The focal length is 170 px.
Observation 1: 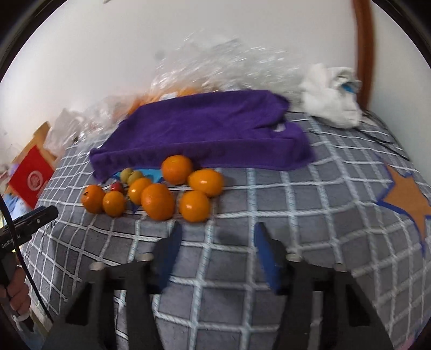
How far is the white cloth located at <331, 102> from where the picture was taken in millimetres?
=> About 224 millimeters.
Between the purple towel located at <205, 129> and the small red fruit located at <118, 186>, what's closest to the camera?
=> The small red fruit.
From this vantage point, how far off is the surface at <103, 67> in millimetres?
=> About 383 millimeters.
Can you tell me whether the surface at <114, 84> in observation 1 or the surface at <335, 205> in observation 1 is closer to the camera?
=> The surface at <335, 205> in observation 1.
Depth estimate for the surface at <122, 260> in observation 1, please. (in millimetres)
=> About 146 millimeters.
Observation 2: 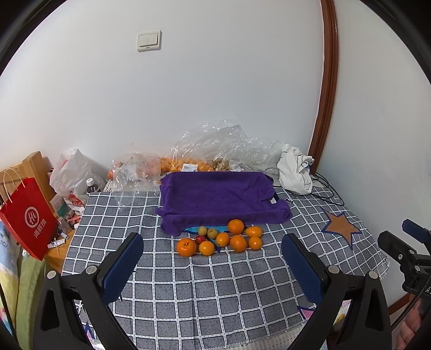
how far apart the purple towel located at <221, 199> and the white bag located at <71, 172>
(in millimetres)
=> About 567 millimeters.
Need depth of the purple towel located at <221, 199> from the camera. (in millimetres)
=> About 506 millimeters.
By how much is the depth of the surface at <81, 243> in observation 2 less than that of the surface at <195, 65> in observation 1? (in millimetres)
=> 75 millimeters.
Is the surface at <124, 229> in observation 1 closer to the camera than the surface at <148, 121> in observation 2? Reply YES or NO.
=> YES.
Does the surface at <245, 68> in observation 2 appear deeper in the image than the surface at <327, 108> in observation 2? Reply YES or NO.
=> NO.
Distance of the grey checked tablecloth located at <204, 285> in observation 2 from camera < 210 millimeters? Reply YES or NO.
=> NO.
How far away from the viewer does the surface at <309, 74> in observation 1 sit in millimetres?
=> About 276 millimeters.
